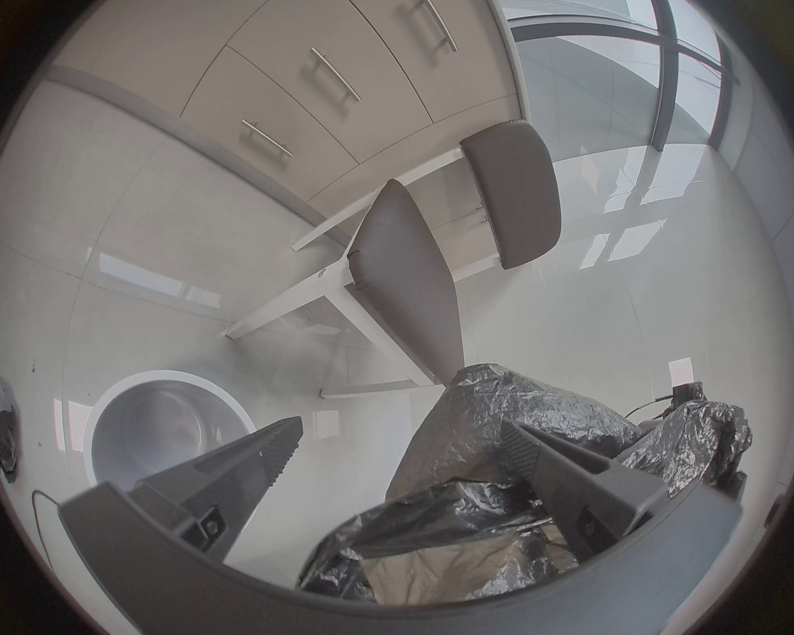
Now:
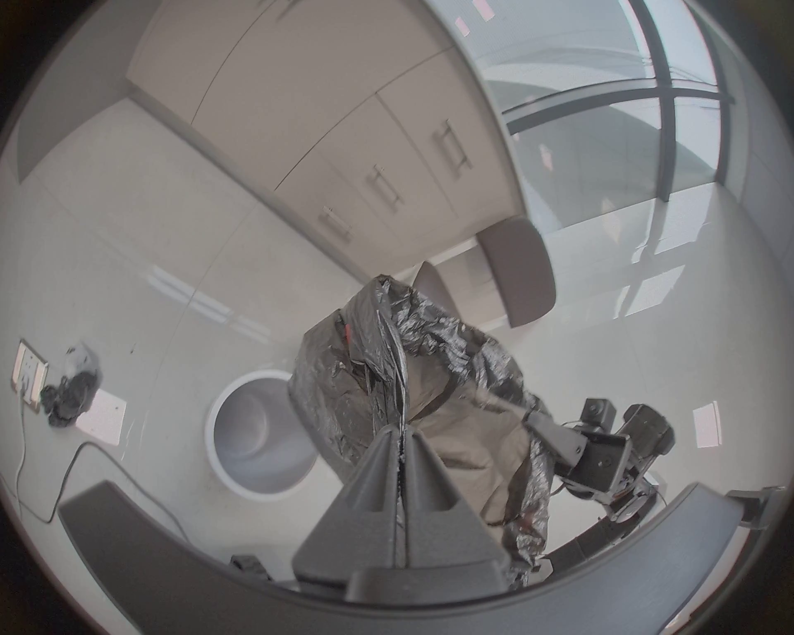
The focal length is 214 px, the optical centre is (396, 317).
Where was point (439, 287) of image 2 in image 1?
[412, 212]
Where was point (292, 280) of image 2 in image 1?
[213, 228]
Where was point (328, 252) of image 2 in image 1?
[264, 189]
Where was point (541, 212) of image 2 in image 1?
hidden
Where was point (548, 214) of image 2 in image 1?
hidden
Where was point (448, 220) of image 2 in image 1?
[421, 127]
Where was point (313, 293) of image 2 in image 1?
[244, 243]
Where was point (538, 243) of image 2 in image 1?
[543, 158]
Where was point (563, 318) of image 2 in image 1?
[553, 261]
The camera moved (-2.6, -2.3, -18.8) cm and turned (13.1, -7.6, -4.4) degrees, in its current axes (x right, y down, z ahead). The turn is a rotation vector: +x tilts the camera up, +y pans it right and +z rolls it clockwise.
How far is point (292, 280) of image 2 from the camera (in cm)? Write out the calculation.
Match in image 1: (213, 228)
Lens distortion: too large to triangulate
Estimated depth ≈ 71.9 cm
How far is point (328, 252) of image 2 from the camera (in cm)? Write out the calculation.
Match in image 1: (264, 189)
Lens distortion: too large to triangulate
Estimated depth ≈ 90.2 cm
